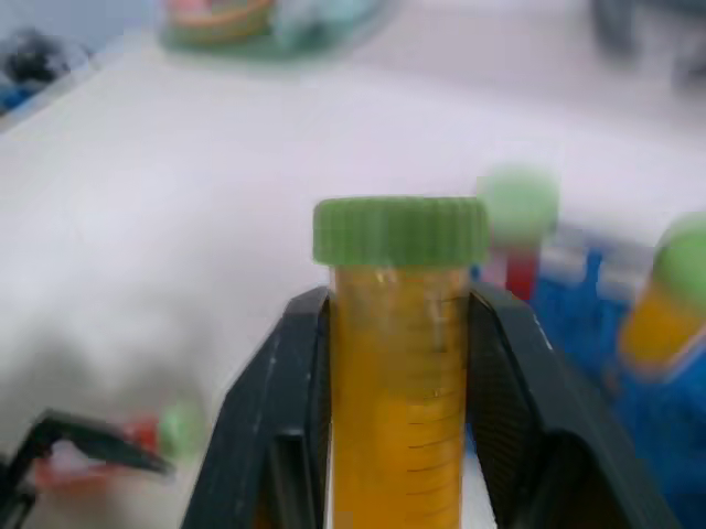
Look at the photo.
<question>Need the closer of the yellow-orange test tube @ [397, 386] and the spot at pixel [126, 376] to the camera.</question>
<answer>yellow-orange test tube @ [397, 386]</answer>
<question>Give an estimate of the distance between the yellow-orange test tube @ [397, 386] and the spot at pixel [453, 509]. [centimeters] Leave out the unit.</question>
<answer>3.4</answer>
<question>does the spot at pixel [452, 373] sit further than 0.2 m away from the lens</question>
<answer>No</answer>
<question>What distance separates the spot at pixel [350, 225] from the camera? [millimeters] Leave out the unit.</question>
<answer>80</answer>
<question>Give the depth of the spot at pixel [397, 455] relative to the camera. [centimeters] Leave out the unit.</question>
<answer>8.4</answer>
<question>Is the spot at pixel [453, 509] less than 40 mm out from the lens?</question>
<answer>No</answer>
